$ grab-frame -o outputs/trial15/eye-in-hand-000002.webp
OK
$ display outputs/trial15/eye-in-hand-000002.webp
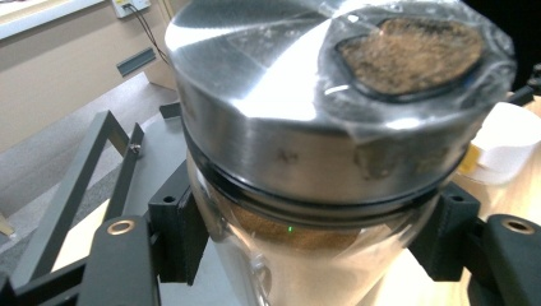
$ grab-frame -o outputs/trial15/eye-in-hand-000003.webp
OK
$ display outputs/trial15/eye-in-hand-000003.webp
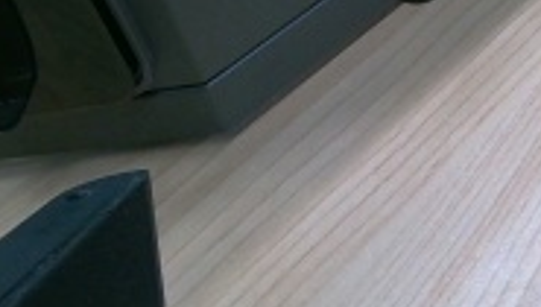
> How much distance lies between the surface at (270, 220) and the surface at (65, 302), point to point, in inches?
Roughly 5 in in a straight line.
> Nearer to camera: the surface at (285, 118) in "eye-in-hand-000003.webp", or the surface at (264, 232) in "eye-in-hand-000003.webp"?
The surface at (264, 232) in "eye-in-hand-000003.webp" is the nearer one.
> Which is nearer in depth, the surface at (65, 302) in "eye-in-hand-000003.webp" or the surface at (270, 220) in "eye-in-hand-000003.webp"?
The surface at (65, 302) in "eye-in-hand-000003.webp" is closest.
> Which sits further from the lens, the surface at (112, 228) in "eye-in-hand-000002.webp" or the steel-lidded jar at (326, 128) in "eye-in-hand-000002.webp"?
The surface at (112, 228) in "eye-in-hand-000002.webp" is farther.
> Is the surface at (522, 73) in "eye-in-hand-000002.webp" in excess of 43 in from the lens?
nope
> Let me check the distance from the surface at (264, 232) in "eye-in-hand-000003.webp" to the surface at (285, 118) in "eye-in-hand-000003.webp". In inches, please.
2 in or so.
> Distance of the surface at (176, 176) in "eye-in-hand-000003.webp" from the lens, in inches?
I'd say 9 in.
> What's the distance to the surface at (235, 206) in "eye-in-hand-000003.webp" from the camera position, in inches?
Depth: 8 in.
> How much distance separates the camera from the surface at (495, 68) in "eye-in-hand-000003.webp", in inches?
Estimated at 9 in.
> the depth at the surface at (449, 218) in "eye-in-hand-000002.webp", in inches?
Somewhere near 3 in.
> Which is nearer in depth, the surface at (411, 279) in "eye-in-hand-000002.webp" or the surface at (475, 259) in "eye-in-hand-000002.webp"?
The surface at (475, 259) in "eye-in-hand-000002.webp", I think.
